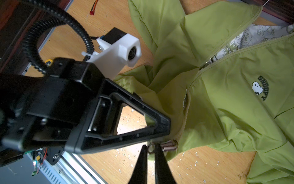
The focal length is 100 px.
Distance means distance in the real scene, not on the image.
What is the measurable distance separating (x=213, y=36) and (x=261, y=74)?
0.158 metres

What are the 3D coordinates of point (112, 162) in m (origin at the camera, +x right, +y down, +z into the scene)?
(-0.126, 0.226, 0.346)

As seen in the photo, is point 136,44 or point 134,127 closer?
point 136,44

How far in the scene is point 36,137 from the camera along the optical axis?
0.066 meters

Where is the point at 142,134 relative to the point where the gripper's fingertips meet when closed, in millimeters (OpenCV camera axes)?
(-6, -12, 3)

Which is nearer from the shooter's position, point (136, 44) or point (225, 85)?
point (136, 44)

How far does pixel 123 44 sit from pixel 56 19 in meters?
0.072

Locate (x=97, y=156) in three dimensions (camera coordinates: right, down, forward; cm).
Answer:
(-18.4, 21.2, 35.5)

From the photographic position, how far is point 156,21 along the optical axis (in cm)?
34.6

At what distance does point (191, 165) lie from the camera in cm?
31.3

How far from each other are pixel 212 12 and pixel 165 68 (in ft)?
0.598

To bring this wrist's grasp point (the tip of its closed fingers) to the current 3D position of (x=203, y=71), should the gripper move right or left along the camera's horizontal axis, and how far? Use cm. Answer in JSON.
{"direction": "right", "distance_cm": 15.8}

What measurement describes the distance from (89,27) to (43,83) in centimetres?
44.2

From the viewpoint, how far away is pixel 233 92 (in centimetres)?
27.3

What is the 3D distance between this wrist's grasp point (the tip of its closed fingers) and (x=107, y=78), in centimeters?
7.6

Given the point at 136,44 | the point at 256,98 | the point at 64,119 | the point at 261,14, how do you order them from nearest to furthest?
the point at 64,119
the point at 136,44
the point at 256,98
the point at 261,14

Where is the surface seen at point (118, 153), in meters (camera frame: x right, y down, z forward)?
(-0.107, 0.197, 0.347)

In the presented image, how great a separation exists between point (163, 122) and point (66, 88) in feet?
0.281

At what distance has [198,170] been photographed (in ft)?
1.013

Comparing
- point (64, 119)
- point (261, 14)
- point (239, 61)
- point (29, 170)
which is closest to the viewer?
point (64, 119)

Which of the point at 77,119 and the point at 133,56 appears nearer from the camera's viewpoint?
the point at 77,119

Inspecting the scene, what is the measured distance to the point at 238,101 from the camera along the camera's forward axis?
0.270 meters

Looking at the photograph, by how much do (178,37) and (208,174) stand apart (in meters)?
0.379

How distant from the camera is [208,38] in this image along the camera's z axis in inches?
11.52

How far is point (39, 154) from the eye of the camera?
0.372 meters

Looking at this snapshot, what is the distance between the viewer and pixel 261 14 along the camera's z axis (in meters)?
0.330

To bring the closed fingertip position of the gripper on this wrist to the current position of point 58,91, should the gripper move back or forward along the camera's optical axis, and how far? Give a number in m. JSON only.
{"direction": "back", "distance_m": 0.022}
